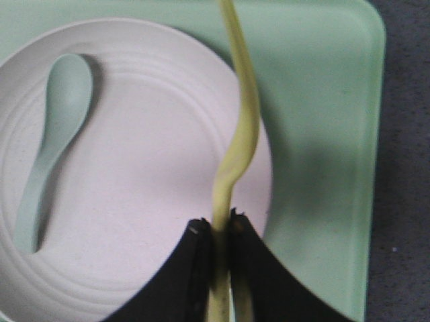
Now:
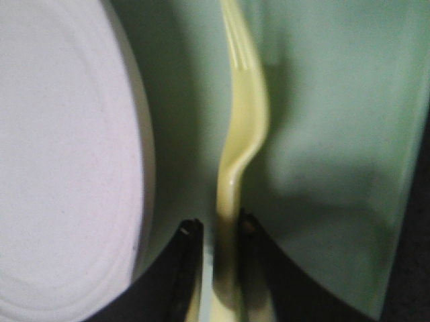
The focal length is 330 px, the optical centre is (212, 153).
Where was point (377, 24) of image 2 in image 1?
[351, 111]
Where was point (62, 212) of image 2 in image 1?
[178, 219]
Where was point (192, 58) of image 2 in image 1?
[269, 123]
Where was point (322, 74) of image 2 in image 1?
[332, 131]
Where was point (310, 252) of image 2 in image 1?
[335, 212]
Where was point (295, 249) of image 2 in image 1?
[328, 212]
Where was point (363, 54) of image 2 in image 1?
[347, 122]
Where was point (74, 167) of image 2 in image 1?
[190, 187]
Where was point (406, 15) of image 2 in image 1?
[361, 108]
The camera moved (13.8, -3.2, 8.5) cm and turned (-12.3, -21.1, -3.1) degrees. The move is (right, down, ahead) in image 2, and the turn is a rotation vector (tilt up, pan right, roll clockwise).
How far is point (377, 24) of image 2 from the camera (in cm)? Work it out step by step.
Match in image 1: (351, 111)
Lens distortion: small
Without the rotation = (351, 111) rotated by (12.3, 21.1, 3.1) degrees = (552, 25)
Disparity in x = 552 - 377 = 175 px
Pixels from centre = 552 - 212 = 340 px
Depth = (focal length × move right - pixels from centre × move ahead) / disparity = (330 × 13.8 - 340 × 8.5) / 175 = (4554 - 2890) / 175 = 1664 / 175 = 9.5 cm
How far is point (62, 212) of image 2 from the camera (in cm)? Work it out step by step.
Match in image 1: (178, 219)
Lens distortion: small
Without the rotation = (178, 219) rotated by (12.3, 21.1, 3.1) degrees = (300, 149)
Disparity in x = 300 - 62 = 238 px
Pixels from centre = 300 - 212 = 88 px
Depth = (focal length × move right - pixels from centre × move ahead) / disparity = (330 × 13.8 - 88 × 8.5) / 238 = (4554 - 748) / 238 = 3806 / 238 = 16.0 cm
